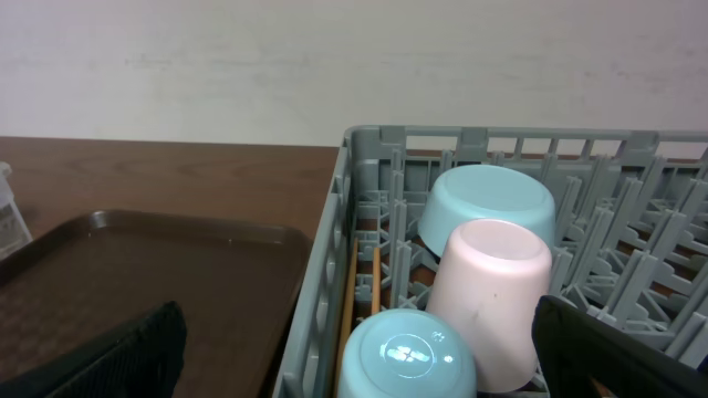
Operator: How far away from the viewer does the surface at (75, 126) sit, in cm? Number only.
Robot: 66.8
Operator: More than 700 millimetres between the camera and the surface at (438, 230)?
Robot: No.
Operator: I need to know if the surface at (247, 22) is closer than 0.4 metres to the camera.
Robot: No.
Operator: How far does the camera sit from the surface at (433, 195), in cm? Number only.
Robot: 31.0
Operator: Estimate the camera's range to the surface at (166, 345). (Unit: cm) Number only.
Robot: 8.7
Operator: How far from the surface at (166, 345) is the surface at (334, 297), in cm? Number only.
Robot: 17.4
